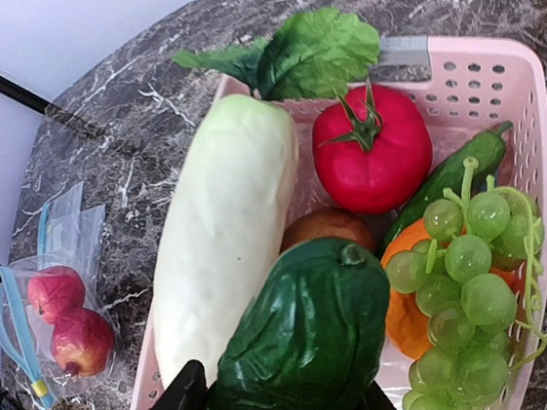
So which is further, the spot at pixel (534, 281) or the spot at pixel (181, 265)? The spot at pixel (181, 265).
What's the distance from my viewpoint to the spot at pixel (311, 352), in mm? ~64 mm.
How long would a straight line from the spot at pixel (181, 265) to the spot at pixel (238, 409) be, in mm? ~108 mm.
